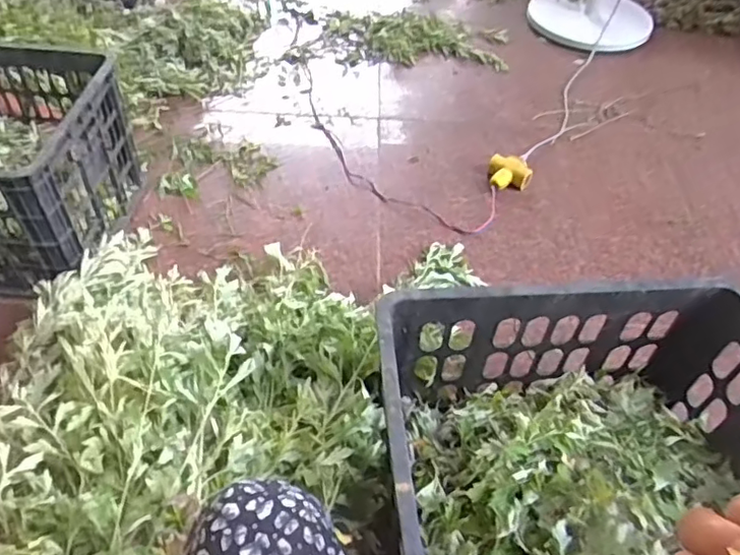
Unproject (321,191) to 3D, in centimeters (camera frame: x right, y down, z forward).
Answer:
(-9.5, -16.9, 120.1)

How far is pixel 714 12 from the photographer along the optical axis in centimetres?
164.4

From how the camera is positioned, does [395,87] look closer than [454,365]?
No

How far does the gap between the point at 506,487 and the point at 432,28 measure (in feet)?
4.22

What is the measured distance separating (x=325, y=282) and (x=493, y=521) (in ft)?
1.64

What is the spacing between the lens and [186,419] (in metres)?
0.71

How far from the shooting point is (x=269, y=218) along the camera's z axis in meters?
1.16

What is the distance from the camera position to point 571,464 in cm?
68.7

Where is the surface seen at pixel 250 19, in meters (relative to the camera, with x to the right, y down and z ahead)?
(-0.317, -0.684, 1.619)

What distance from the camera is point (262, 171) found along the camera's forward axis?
4.059ft

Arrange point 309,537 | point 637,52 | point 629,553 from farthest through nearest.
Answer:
point 637,52
point 629,553
point 309,537

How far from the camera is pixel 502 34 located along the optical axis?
1.63 metres

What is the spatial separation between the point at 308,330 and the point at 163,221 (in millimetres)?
446

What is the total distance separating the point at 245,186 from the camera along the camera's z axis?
1204 millimetres

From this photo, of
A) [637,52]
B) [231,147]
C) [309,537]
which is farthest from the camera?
[637,52]

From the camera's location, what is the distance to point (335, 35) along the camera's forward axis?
163.3 cm

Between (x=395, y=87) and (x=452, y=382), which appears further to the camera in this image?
(x=395, y=87)

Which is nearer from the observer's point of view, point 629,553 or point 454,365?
point 629,553

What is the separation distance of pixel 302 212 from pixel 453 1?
976mm

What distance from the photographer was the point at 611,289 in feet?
2.39

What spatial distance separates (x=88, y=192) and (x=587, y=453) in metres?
0.83

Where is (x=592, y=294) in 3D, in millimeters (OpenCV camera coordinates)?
(265, 20, 726)

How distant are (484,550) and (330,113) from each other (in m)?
1.02
